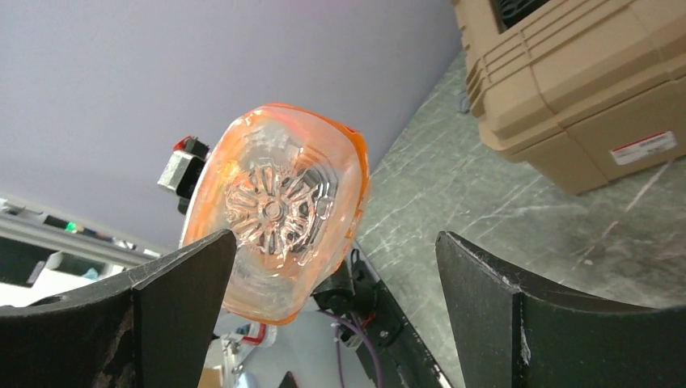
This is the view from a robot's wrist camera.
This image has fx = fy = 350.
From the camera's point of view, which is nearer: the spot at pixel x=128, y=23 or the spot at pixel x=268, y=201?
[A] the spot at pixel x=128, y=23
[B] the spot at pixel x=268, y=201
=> B
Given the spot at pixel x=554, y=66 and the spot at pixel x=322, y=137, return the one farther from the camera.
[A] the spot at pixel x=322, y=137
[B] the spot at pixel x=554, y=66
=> B
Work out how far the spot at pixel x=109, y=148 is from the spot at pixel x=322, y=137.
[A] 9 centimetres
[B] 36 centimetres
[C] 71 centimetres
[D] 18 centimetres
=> C
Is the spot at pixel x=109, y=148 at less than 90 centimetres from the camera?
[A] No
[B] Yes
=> B
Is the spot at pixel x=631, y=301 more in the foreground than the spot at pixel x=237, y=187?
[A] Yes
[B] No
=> B
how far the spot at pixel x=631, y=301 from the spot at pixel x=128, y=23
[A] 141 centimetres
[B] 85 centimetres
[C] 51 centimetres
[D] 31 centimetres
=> B
